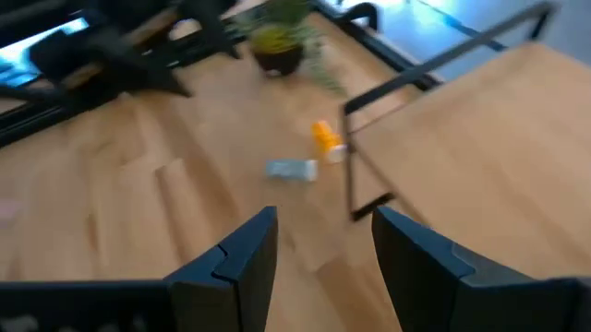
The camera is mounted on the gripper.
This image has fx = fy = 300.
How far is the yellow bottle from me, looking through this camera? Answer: about 40.8cm
